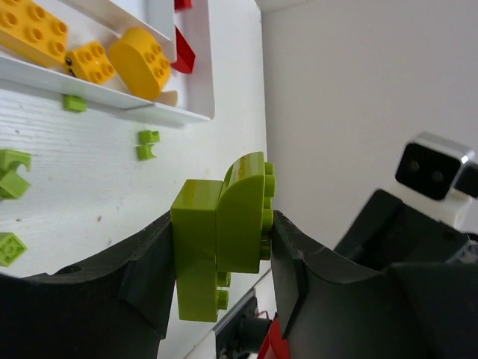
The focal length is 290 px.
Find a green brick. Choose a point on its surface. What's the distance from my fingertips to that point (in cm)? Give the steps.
Where the fingertips would meet: pixel (228, 215), depth ≈ 14.9 cm
Green brick: pixel (12, 248), depth ≈ 19.0 cm
Ahead = object depth - fingertip depth = 19.0 - 14.9 = 4.1 cm
Right of the fingertips ≈ -14.4 cm
Down from the fingertips ≈ 2.6 cm
Distance = √(ahead² + right² + down²) = √(4.1² + (-14.4)² + 2.6²) = 15.2 cm
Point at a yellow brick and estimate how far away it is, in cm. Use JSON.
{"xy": [32, 33], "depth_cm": 19.7}
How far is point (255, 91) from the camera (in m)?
0.721
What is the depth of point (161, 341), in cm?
10.5
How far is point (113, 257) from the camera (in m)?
0.085
